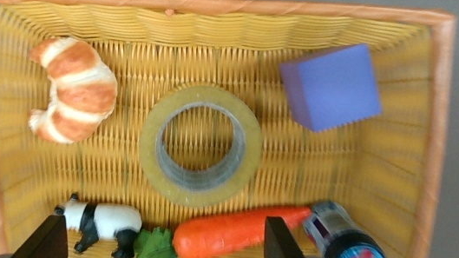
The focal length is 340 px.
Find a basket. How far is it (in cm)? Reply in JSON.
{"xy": [377, 165], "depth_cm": 33.5}
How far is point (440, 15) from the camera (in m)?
0.27
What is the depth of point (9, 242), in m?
0.32
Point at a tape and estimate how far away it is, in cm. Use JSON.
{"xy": [190, 188], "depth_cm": 31.6}
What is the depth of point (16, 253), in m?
0.12
